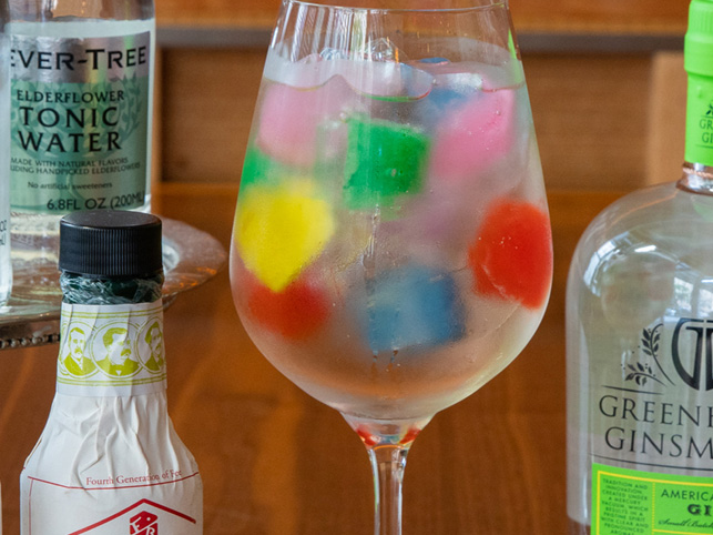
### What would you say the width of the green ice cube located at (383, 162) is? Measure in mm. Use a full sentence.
To fit around the green ice cube located at (383, 162), the fingers should spread 23 mm.

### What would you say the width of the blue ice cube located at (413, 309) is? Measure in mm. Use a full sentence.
To fit around the blue ice cube located at (413, 309), the fingers should spread 26 mm.

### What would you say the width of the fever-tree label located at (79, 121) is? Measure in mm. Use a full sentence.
To fit around the fever-tree label located at (79, 121), the fingers should spread 50 mm.

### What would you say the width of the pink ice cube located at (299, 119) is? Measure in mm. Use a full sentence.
To fit around the pink ice cube located at (299, 119), the fingers should spread 23 mm.

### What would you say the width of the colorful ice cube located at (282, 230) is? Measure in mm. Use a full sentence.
To fit around the colorful ice cube located at (282, 230), the fingers should spread 25 mm.

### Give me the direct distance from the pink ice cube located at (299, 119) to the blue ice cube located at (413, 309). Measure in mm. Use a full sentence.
The pink ice cube located at (299, 119) and the blue ice cube located at (413, 309) are 62 mm apart.

